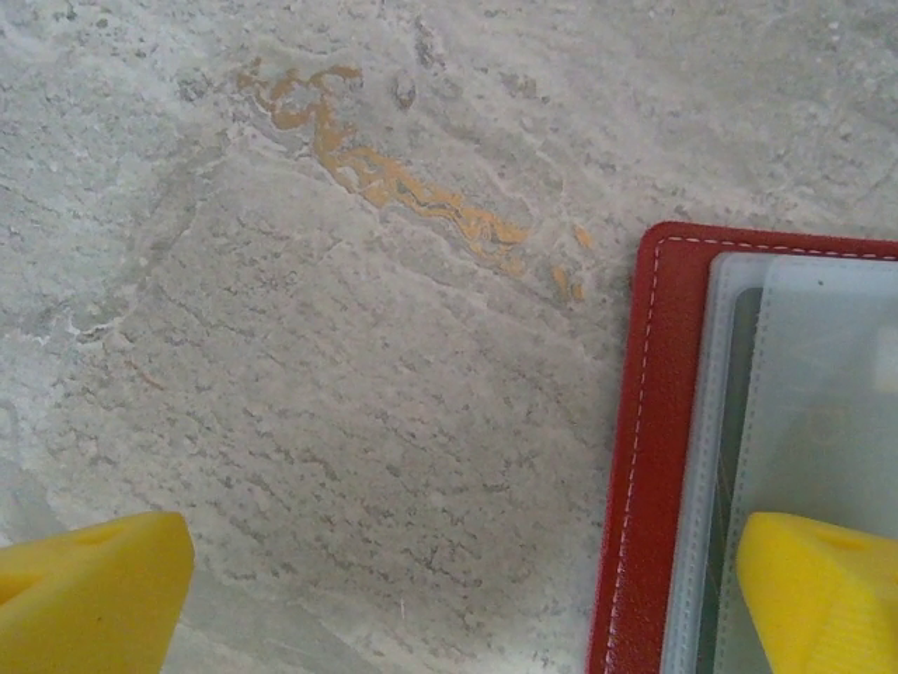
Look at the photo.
- How far is the red card holder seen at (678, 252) from the fingertips, broken down into sideways, up-down and forward-back? No need to be exact.
- right by 40 millimetres, up by 42 millimetres and forward by 32 millimetres
